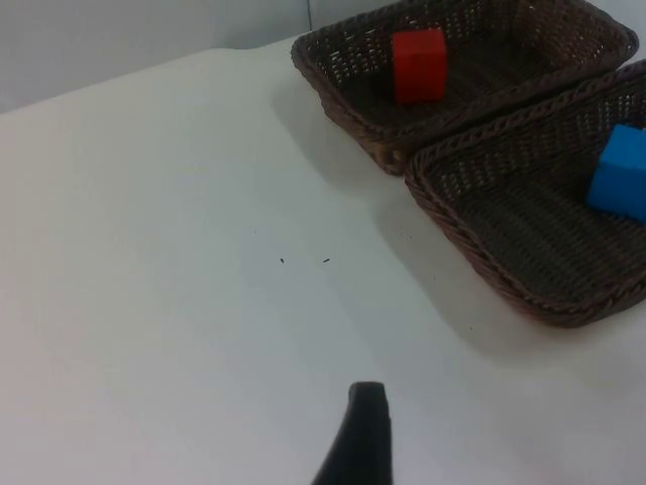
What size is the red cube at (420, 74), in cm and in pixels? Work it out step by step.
True size ≈ 6.7 cm
Opposite edges: (418, 31), (422, 101)
Size in the image = √((422 − 418)² + (101 − 31)²) = 70 px
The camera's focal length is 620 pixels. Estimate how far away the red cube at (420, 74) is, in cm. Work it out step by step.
Depth = focal length × true size ÷ size in the image = 620 × 6.7 ÷ 70 = 59.3 cm
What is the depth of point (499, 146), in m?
0.521
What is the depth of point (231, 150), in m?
0.622
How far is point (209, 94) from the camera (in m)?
0.686
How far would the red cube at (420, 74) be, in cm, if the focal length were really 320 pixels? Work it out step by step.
Depth = focal length × true size ÷ size in the image = 320 × 6.7 ÷ 70 = 30.6 cm
